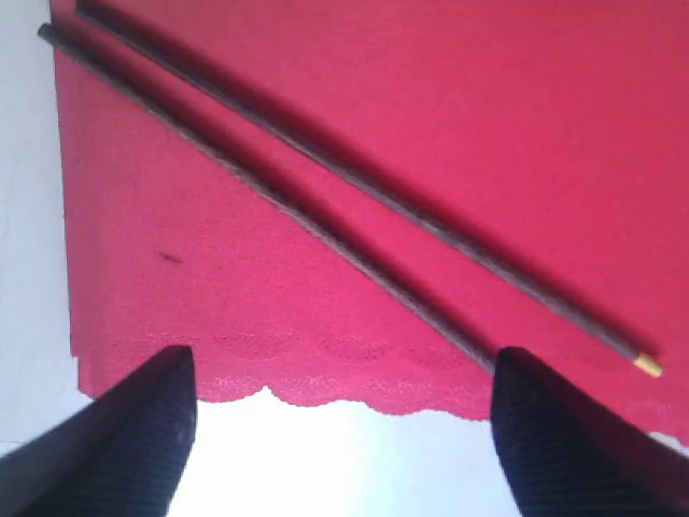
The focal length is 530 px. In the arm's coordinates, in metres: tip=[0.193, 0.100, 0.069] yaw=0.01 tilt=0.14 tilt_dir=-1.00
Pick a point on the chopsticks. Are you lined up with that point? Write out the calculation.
Chopsticks: at (324, 161)
Spot straight below the gripper: (328, 232)
Offset right in the picture: about -0.002 m
Offset up in the picture: about 0.027 m
Picture right, in the arm's axes = (cos(yaw), sin(yaw)) = (cos(0.01), sin(0.01)) = (1.000, 0.010)
Picture up, in the arm's axes = (-sin(yaw), cos(yaw)) = (-0.010, 1.000)
Move = offset right * picture right + offset up * picture up = -0.002 * (1.000, 0.010) + 0.027 * (-0.010, 1.000) = (-0.002, 0.027) m
New position = tip + move = (0.193, 0.100) + (-0.002, 0.027) = (0.191, 0.127) m
Distance to move = sqrt((-0.002)^2 + 0.027^2) = 0.027 m
Lined up (within 0.02 m)? 0.027 >= 0.02, so no
